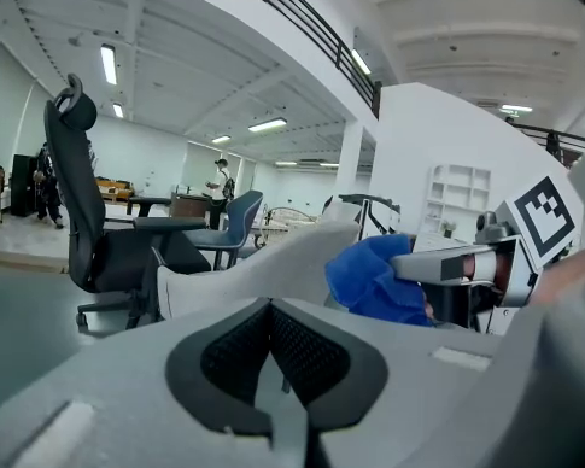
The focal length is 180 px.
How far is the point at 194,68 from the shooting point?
72.17 inches

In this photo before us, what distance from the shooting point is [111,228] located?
903 mm

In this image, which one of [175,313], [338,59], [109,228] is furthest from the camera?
[338,59]

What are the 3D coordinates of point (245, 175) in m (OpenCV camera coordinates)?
(-1.486, -1.872, 5.502)

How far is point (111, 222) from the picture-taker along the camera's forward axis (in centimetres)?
90.5

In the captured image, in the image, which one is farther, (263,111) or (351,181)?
(263,111)

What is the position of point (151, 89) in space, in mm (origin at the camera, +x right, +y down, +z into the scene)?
(-2840, -2942, 2378)

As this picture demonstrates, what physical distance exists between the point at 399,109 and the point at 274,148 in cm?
363.9

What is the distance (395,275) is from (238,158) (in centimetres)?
589.0

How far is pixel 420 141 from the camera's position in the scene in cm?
287.1

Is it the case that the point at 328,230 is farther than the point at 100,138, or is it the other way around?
the point at 100,138

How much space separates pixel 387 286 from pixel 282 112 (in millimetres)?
4047

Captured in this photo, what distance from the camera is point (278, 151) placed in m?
5.392

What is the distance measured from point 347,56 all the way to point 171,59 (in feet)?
9.773

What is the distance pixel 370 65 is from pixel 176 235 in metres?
6.016

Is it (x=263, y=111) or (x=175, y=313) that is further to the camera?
(x=263, y=111)

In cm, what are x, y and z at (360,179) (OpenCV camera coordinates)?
(224.8, -175.3, 575.1)

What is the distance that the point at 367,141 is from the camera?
3.911 m

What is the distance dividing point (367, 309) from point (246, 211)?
104.4cm

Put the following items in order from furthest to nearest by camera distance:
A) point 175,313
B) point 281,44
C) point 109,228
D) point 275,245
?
point 281,44 → point 109,228 → point 175,313 → point 275,245

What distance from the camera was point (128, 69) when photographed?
5.037ft

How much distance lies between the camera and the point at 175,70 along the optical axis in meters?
1.892

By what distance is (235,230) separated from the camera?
4.298 feet
